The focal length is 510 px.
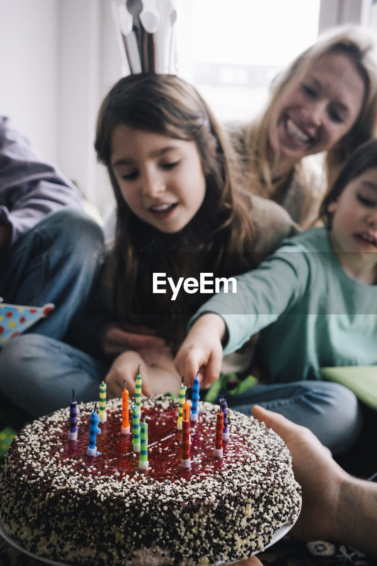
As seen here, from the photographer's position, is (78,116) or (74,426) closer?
(74,426)

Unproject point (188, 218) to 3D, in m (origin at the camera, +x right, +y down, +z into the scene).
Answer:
(0.00, -0.15, 1.16)

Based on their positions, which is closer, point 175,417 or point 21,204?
point 175,417

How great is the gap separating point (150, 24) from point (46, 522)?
966mm

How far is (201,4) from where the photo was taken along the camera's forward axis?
112 cm

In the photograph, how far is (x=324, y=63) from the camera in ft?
3.65

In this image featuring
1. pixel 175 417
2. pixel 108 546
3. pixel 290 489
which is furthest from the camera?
pixel 175 417

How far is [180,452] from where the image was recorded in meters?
0.75

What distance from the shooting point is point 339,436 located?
1047 mm

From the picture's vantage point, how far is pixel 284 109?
3.73 feet

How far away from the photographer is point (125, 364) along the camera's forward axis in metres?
1.13

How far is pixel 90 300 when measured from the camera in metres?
1.20

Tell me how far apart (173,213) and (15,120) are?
0.45 meters

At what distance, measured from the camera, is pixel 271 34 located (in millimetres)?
1127

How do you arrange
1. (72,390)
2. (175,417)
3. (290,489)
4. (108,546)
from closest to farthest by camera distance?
(108,546) → (290,489) → (175,417) → (72,390)

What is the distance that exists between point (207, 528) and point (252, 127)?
85 cm

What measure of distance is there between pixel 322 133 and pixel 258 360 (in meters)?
0.54

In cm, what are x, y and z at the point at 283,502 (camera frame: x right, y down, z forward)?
(13, 30, 69)

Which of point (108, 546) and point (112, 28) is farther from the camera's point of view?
point (112, 28)

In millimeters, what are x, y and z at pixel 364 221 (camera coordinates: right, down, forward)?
(390, -136, 1123)

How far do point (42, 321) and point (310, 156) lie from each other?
720 millimetres

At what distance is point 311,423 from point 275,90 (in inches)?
28.5

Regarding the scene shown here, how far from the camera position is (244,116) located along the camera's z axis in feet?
3.75
